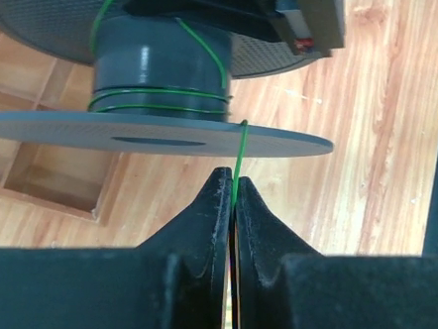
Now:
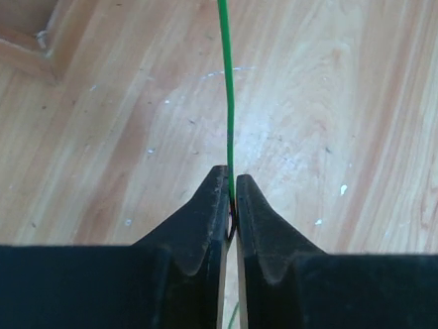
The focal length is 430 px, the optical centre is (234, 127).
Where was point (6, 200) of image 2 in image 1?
hidden
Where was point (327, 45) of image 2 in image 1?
[265, 180]
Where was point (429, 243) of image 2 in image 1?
hidden
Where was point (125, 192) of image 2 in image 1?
hidden
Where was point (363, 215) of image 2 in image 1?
hidden
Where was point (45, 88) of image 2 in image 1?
[98, 230]
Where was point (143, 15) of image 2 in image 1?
[150, 179]
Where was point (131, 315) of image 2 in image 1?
on the gripper
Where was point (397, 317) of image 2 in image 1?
on the gripper
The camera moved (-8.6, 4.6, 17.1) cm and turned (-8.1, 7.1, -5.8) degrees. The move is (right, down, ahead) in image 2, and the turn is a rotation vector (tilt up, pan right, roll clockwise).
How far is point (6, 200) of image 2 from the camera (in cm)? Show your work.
Same point in image 1: hidden, so can't triangulate
Estimated depth ~ 21.3 cm
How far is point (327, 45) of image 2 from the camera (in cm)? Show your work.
Same point in image 1: (265, 180)
Lens distortion: small
Without the rotation = (265, 180) rotated by (8.1, -7.1, 5.8) degrees = (209, 119)
Parallax in x = 209 - 327 = -118 px
Pixels from centre = 209 - 234 = -25 px
Depth = (focal length * move right - pixels from centre * move ahead) / parallax = (430 * (-8.6) - (-25) * 17.1) / (-118) = (-3698 - (-427.5)) / (-118) = -3270.5 / (-118) = 27.7 cm
